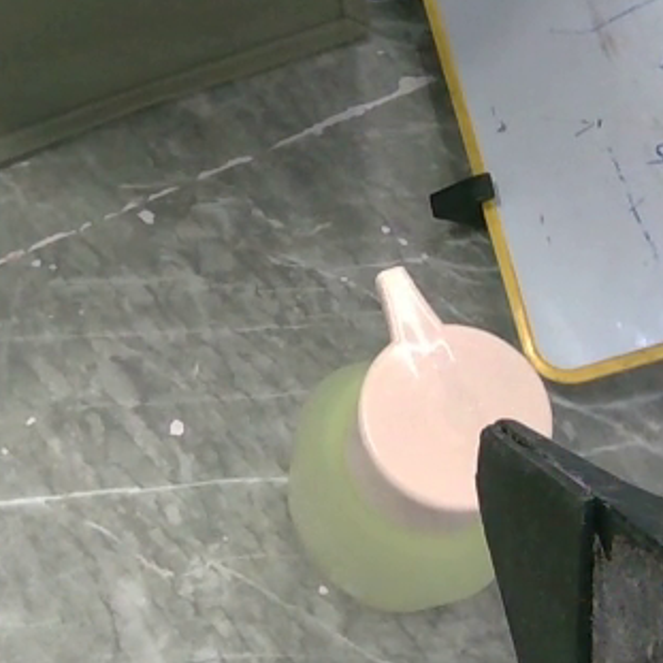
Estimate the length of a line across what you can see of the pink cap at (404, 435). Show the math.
True size ≈ 5.3 cm
Edges: (364, 493), (480, 330)
Size in pixels = √((480 - 364)² + (493 - 330)²) = 200 px
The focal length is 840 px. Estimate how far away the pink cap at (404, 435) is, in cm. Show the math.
Depth = focal length · true size / size in pixels = 840 · 5.3 / 200 = 22.3 cm
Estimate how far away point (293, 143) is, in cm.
44.6
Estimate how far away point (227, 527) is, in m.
0.38
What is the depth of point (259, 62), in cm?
45.9
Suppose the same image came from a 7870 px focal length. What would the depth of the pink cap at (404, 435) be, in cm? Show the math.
Depth = focal length · true size / size in pixels = 7870 · 5.3 / 200 = 208.6 cm
